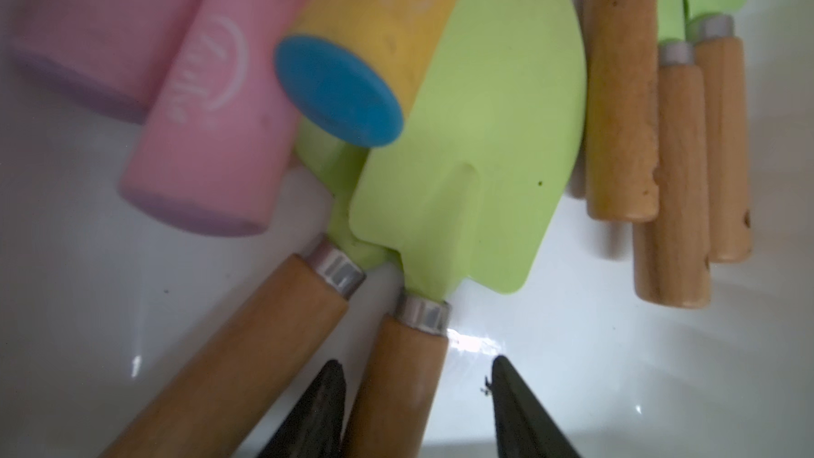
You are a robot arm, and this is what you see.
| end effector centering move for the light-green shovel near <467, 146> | 14 millimeters right, 61 millimeters up |
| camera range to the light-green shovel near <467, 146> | 86 millimeters |
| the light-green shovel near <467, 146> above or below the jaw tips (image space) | above |
